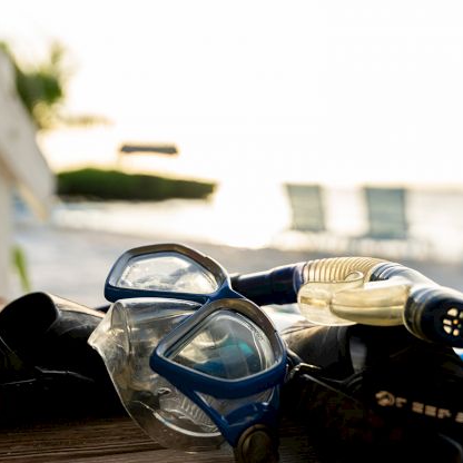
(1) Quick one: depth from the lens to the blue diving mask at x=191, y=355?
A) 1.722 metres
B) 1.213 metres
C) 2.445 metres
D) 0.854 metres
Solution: D
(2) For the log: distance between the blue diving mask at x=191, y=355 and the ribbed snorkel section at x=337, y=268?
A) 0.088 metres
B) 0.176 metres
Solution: B
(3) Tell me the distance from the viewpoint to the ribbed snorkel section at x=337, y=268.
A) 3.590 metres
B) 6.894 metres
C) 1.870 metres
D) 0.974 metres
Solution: D
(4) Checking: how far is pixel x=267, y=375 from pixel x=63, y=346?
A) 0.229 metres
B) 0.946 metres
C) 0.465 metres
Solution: A
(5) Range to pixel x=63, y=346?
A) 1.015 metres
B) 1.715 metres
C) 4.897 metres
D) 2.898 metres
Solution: A
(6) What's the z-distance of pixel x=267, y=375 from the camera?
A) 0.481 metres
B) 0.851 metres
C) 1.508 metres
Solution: B
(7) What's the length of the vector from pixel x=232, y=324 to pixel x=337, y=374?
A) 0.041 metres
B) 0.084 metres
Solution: B
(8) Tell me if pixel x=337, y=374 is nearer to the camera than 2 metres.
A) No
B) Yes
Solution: B
